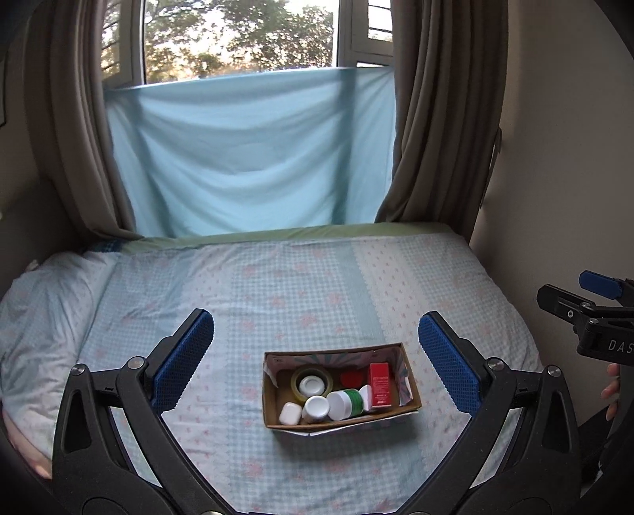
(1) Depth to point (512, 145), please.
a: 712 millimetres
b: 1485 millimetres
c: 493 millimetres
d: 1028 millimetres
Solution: a
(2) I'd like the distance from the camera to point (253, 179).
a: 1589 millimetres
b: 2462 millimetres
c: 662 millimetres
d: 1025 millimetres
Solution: d
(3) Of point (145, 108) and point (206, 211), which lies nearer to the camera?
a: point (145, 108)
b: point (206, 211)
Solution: a
